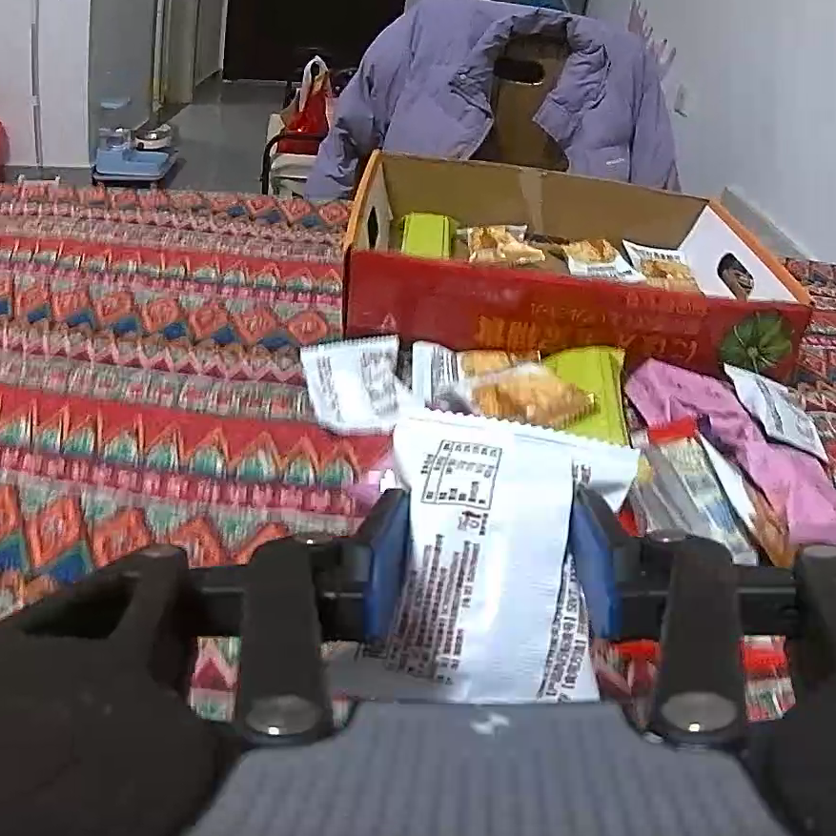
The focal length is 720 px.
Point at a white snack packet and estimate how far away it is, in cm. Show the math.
Location: (355, 387)
Opposite edges: (309, 397), (398, 378)
Size in the image = √((398 - 309)² + (397 - 378)²) = 91 px
True size ≈ 5.3 cm
Distance from the camera = focal length × true size / size in the image = 720 × 5.3 / 91 = 41.9 cm
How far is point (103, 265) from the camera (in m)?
0.501
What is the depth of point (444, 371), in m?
0.435
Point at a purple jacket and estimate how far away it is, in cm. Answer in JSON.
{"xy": [418, 94], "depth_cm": 122.0}
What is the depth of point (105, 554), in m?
0.278
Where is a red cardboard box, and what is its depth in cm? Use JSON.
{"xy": [460, 305], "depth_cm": 45.3}
